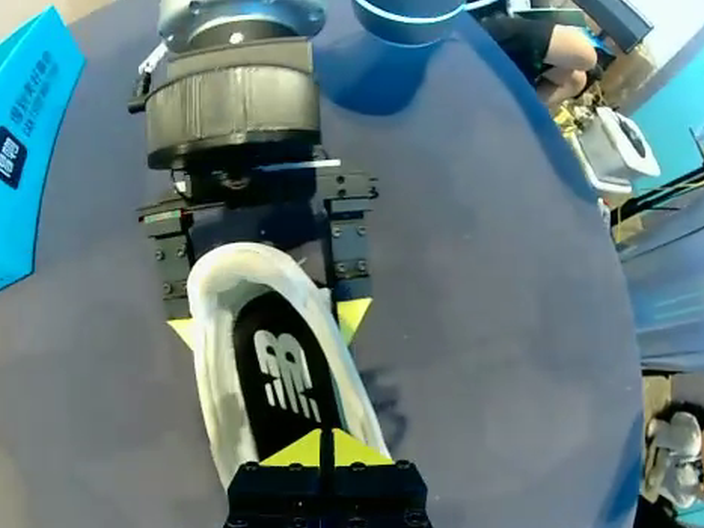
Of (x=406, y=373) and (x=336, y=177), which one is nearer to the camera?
(x=336, y=177)

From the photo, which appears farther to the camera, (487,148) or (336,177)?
(487,148)

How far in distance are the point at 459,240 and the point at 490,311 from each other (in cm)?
6.5

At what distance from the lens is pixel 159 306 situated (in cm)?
20.8

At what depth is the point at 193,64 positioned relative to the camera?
0.094 meters

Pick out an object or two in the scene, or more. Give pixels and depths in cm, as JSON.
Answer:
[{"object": "dark insole", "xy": [288, 377], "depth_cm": 17.1}]

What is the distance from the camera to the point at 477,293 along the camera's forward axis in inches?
9.82

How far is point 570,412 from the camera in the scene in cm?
23.1

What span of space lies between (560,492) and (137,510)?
1.283 feet

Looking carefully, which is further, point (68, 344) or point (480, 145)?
point (480, 145)

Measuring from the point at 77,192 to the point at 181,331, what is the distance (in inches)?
8.53

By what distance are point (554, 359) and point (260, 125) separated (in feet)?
0.964

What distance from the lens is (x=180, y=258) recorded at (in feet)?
0.528

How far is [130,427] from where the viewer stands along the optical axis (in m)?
0.175

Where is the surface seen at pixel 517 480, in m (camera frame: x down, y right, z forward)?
(0.182, 0.153, 0.205)

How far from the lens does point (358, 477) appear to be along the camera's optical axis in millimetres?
76

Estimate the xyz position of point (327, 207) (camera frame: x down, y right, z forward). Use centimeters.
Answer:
(-3.0, -1.3, 16.9)

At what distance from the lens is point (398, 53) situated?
0.304m
